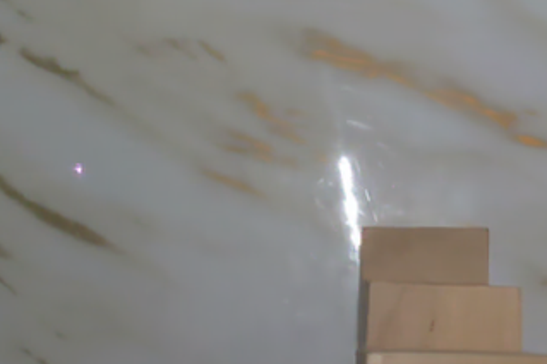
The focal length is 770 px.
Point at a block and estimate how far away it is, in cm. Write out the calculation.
Pixel: (432, 318)
Opposite edges: (367, 315), (520, 318)
Apparent size = √((520 - 367)² + (318 - 315)²) = 153 px
Actual size ≈ 4.7 cm
Distance from the camera = focal length × actual size / apparent size = 770 × 4.7 / 153 = 23.7 cm
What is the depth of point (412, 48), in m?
0.353
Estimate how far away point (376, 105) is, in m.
0.351
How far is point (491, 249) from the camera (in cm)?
34.0
